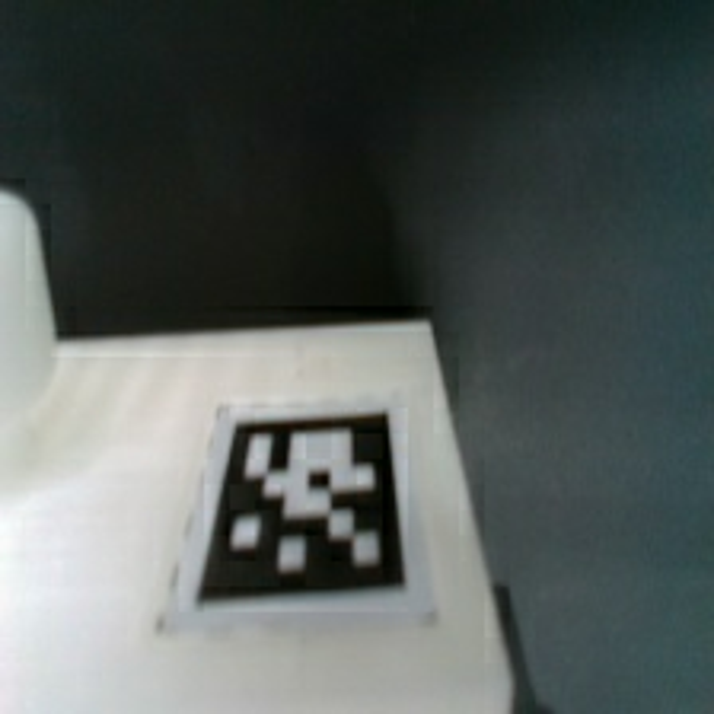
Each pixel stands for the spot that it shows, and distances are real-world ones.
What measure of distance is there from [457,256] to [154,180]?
50mm

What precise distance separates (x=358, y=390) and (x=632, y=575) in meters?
0.076

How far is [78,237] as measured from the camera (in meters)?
0.079

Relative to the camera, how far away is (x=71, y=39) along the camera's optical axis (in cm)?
7.1

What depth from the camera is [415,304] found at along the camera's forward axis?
0.291 feet

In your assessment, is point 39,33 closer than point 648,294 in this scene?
Yes

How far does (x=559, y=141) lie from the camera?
3.32 inches

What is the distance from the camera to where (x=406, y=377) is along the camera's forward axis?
0.260 ft

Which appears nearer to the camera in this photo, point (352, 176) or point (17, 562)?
point (17, 562)

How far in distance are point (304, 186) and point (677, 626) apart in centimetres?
10.7

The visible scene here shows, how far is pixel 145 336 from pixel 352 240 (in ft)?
0.117

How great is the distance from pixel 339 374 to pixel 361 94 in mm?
25

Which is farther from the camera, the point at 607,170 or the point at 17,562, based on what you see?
the point at 607,170

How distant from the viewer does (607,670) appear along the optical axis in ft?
0.399

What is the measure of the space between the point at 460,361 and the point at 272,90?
43 millimetres

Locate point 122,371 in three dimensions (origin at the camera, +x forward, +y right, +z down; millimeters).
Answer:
(81, -38, 2)

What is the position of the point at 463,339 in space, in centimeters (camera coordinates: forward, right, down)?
(9.2, 1.9, -0.1)

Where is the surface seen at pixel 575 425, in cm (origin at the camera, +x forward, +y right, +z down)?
(10.1, 4.3, 0.8)

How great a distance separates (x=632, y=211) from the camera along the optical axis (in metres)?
0.090

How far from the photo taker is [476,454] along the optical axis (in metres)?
0.100

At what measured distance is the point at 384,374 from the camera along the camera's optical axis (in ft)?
0.261
